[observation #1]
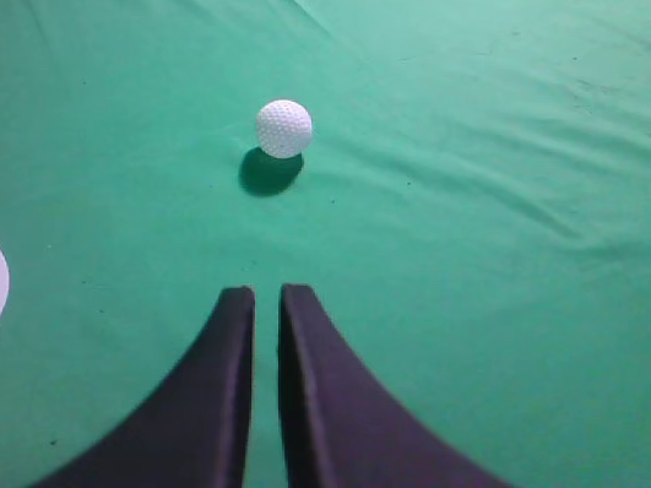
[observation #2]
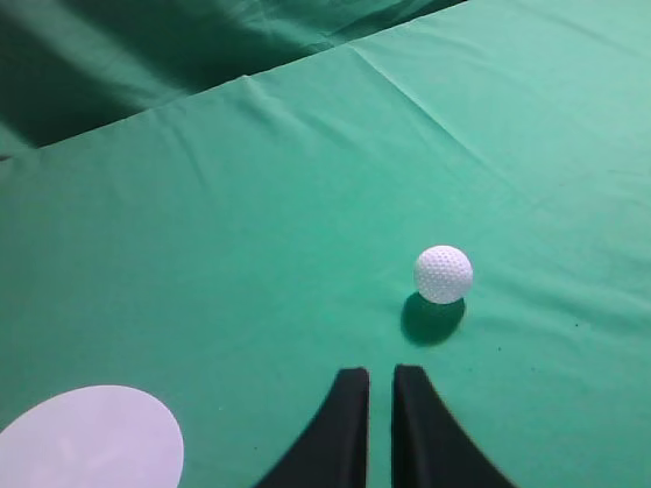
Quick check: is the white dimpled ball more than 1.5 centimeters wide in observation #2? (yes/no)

Yes.

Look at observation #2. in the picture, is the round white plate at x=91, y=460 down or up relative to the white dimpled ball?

Down.

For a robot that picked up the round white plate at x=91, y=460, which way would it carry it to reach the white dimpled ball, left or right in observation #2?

Right.

